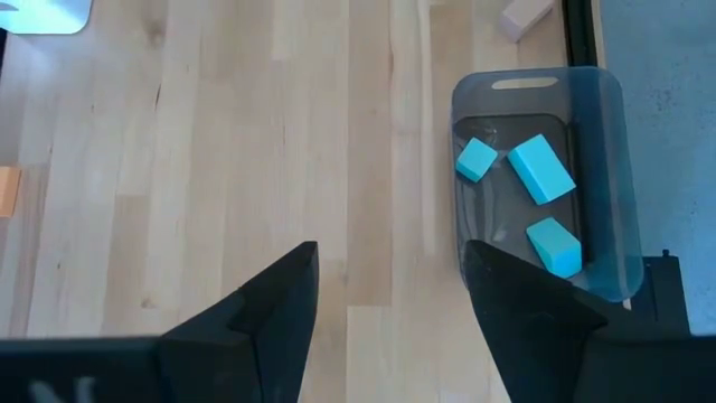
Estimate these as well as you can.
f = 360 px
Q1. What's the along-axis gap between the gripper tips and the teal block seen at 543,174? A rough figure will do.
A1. 24 centimetres

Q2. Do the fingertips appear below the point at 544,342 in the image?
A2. no

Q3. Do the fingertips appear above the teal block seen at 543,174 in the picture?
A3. no

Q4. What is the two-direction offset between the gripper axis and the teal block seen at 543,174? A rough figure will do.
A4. 17 centimetres right / 4 centimetres down

